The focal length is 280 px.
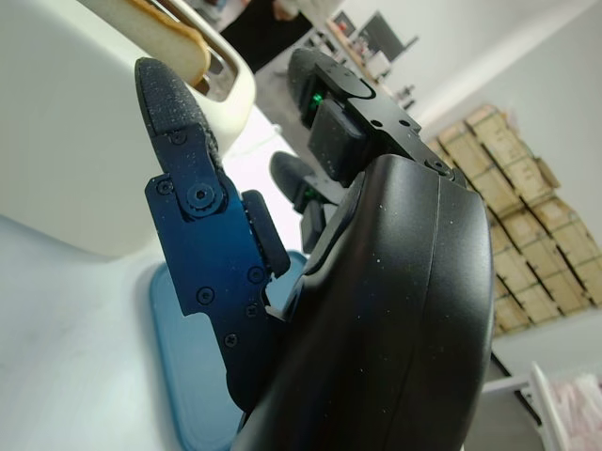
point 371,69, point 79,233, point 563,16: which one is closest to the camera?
point 79,233

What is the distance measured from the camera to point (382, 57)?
3.106 m

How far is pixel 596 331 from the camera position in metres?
2.231

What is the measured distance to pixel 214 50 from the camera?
0.664 feet

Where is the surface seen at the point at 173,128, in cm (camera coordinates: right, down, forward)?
(-3.2, -2.5, 7.5)

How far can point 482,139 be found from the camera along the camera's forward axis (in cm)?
250.6

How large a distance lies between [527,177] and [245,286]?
3.049 metres

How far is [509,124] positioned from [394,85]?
126.8cm

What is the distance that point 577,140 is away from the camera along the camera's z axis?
7.190 feet

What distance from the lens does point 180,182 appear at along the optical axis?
0.239ft

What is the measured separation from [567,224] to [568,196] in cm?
22.5

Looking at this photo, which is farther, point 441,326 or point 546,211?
point 546,211

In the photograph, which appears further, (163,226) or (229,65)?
(229,65)

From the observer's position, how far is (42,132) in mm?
148

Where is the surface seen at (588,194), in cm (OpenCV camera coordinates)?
(235.3, -21.5, 220.0)

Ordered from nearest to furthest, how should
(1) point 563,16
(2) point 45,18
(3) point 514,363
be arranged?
(2) point 45,18 < (1) point 563,16 < (3) point 514,363

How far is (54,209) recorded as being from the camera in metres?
0.185

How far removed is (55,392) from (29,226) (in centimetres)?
11.2

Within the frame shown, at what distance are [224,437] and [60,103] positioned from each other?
25.2 centimetres

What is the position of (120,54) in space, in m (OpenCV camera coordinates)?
(-0.077, -0.075, 0.126)

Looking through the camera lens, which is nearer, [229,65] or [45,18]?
[45,18]

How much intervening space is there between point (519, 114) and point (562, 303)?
164.1 cm

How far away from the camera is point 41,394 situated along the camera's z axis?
0.164 metres
